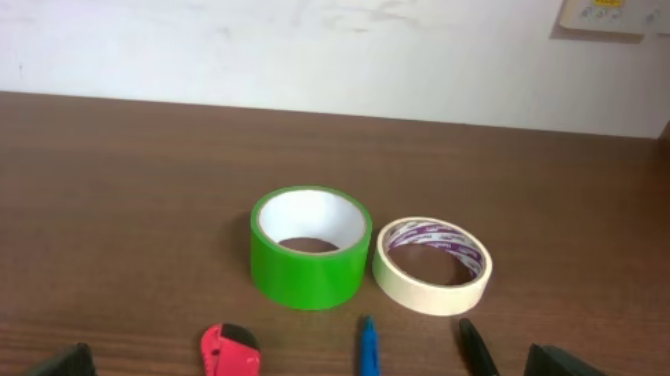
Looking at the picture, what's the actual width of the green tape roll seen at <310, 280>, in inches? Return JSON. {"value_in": 3.2}
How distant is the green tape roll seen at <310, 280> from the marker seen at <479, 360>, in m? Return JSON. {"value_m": 0.122}
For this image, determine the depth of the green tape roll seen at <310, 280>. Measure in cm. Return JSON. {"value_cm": 30.6}
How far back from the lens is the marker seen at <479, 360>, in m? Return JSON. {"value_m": 0.291}
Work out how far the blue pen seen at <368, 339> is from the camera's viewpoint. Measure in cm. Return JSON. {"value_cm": 29.5}
